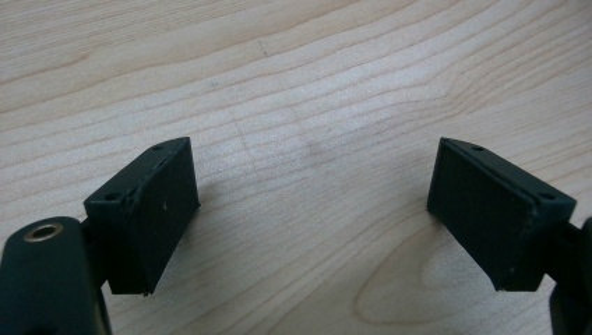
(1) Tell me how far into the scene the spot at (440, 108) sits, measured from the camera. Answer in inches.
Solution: I'd say 5.0 inches.
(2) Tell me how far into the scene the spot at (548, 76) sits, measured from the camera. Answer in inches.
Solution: I'd say 5.3 inches.
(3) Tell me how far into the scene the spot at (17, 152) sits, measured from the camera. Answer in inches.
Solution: I'd say 4.4 inches.
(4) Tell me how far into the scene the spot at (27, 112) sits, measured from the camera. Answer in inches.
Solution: I'd say 4.6 inches.
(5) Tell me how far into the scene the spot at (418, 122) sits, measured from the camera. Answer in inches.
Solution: I'd say 4.9 inches.
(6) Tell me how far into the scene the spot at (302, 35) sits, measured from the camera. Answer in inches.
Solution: I'd say 5.3 inches.
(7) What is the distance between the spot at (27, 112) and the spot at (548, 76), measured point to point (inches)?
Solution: Roughly 8.6 inches.
